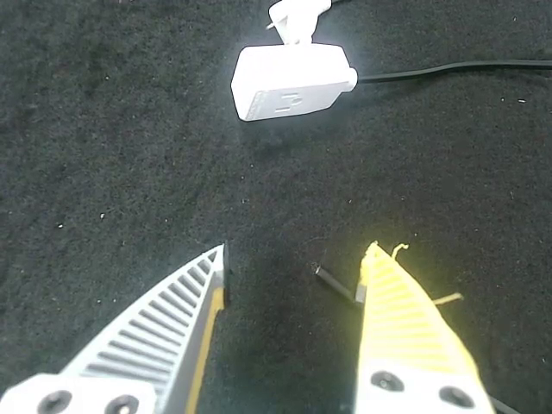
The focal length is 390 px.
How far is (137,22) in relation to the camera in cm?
20.4

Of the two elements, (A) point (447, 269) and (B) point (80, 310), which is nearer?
(B) point (80, 310)

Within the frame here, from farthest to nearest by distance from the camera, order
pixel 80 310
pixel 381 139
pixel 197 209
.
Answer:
pixel 381 139 → pixel 197 209 → pixel 80 310

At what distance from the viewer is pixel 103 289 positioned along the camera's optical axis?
16.2 centimetres

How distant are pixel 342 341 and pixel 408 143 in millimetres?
108

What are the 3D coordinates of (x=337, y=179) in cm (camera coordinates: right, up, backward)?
(3.6, 1.1, -19.6)

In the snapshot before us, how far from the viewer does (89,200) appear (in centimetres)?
17.2

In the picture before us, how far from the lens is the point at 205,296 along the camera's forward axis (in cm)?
10.3

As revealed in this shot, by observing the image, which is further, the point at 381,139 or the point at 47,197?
the point at 381,139

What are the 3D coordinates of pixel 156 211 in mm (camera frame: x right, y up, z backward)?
(-49, -5, -175)

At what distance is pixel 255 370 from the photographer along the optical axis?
16.2cm

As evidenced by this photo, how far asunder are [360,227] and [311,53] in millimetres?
84

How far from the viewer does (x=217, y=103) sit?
0.197 meters

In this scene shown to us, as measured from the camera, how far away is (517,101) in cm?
23.2

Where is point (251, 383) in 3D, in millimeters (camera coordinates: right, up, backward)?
(-6, -74, -160)

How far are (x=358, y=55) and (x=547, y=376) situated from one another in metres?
0.187

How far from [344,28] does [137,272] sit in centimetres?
17.4

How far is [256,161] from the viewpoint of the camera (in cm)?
19.1

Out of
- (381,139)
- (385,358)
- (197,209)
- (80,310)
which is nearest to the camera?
(385,358)

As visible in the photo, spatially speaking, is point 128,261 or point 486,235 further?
point 486,235

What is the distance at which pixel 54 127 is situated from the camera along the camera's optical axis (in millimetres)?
180

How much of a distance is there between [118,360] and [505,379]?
0.177 meters
